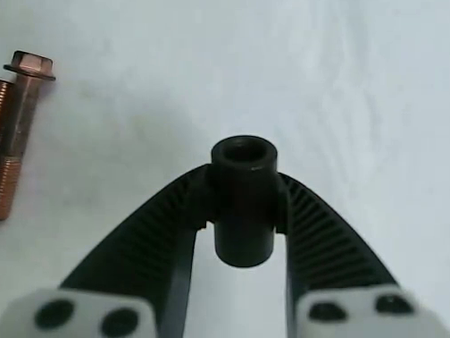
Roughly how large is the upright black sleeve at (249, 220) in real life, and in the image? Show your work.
Real size ≈ 4.4 cm
Edge pixels: (245, 136), (252, 267)
Size in pixels = √((252 - 245)² + (267 - 136)²) = 131 px
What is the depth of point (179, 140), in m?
0.18
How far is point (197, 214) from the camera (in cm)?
11.7
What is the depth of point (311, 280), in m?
0.09
